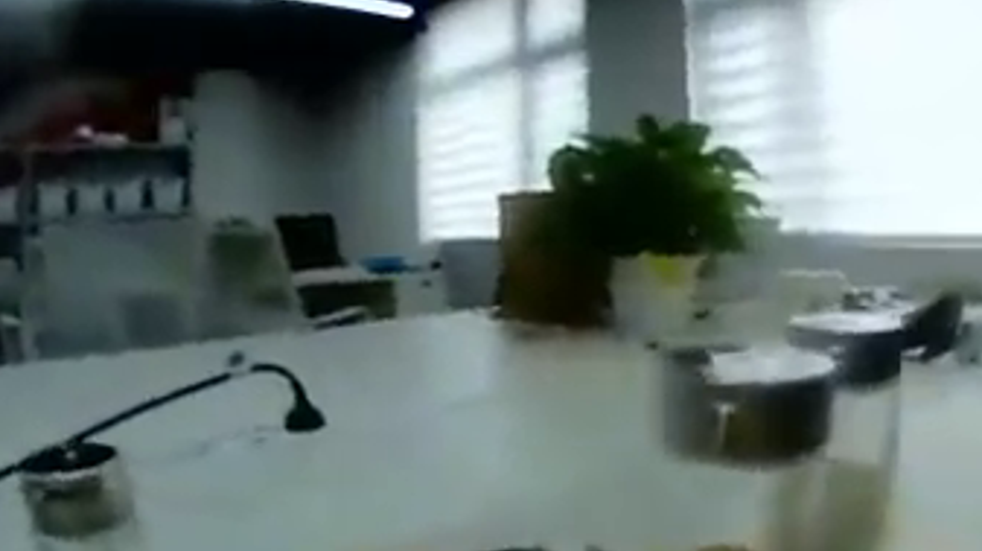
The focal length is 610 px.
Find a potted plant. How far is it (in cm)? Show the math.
Position in the image: (654, 202)
Edge pixels: (595, 255), (738, 155)
Apparent size = √((738 - 595)² + (255 - 155)²) = 174 px
Real size ≈ 30.7 cm
Depth = focal length × real size / apparent size = 610 × 30.7 / 174 = 107.6 cm
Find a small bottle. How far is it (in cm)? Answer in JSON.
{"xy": [77, 494], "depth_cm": 15.5}
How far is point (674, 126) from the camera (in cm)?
99.5
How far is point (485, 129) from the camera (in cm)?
392.5
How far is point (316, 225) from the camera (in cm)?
337.8
